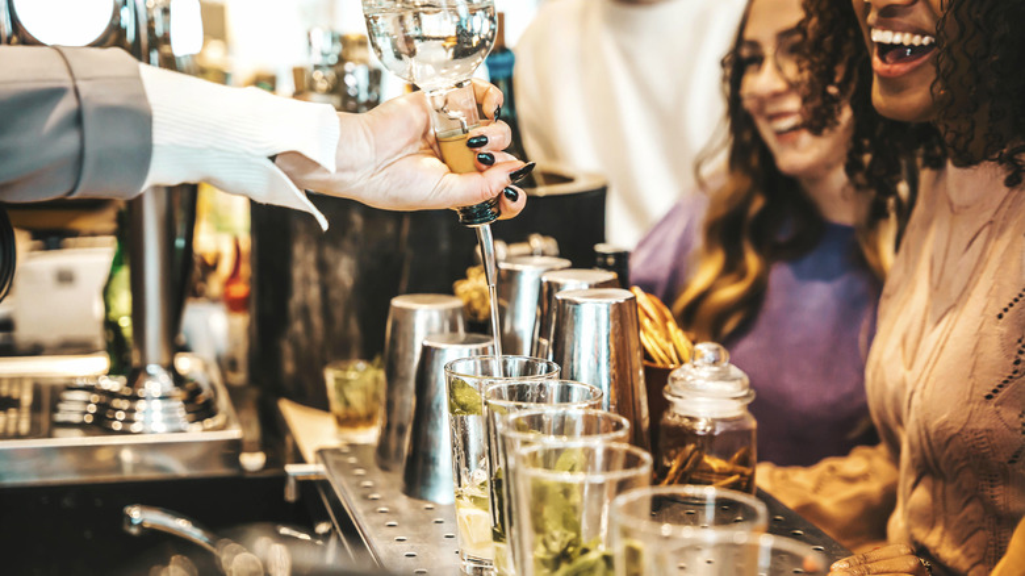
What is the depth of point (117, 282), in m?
1.863
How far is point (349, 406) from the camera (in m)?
1.768
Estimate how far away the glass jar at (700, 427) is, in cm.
110.4
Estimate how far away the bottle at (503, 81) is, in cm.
224.4
